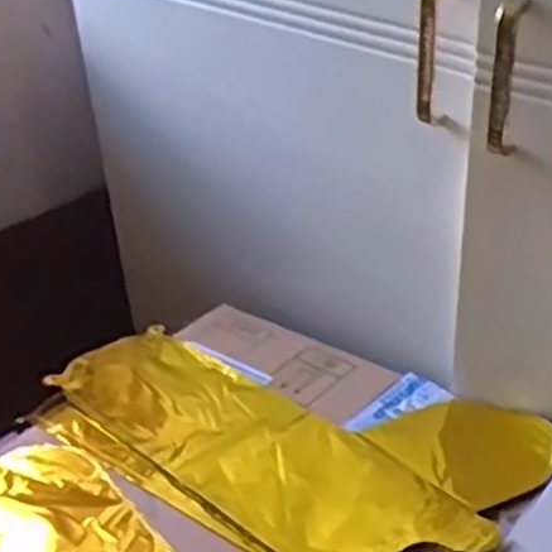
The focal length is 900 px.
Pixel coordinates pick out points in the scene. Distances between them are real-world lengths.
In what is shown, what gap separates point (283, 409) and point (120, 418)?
143mm

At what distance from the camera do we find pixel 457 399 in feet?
2.53

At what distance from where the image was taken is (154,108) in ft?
3.90

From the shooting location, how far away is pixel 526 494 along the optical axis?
0.65 metres

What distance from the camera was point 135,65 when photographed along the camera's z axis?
1.15 meters

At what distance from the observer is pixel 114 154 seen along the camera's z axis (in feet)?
3.76

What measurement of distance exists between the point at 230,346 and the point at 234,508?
0.23 metres

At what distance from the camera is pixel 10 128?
131.2 centimetres

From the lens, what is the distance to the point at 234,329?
0.88m

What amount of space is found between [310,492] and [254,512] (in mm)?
44

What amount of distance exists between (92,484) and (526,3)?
45.8cm

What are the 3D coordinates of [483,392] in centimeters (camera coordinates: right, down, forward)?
(17.8, 9.9, 75.8)

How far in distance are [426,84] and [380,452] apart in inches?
11.01

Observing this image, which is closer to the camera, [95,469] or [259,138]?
[95,469]

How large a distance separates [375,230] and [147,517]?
2.815ft

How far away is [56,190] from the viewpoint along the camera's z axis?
1441 mm

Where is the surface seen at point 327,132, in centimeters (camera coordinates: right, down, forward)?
(7.9, -20.8, 137.2)

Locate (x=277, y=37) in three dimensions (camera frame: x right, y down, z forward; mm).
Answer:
(6, -320, 1301)

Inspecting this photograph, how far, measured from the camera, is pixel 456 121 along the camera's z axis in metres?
0.71
